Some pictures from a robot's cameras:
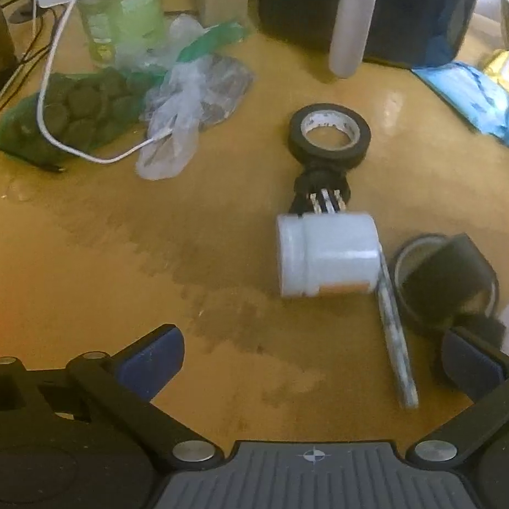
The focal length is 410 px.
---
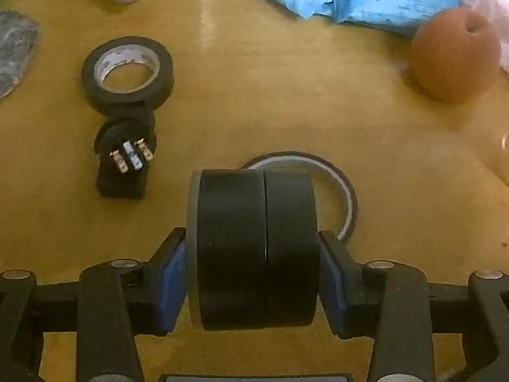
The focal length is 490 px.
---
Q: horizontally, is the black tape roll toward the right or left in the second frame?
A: Left.
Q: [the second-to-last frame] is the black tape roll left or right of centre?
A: Right.
